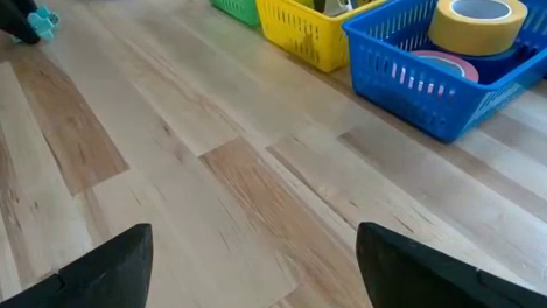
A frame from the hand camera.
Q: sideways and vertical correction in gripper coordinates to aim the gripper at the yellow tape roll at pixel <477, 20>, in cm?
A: right: 17.3 cm / up: 6.4 cm
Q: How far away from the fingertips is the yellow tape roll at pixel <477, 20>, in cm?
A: 27.2 cm
